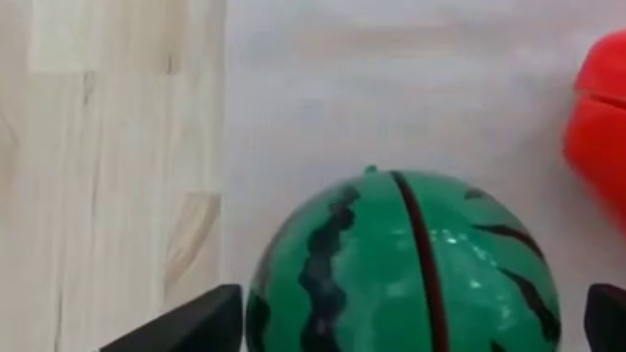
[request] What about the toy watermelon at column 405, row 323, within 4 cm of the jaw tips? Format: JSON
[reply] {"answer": true}
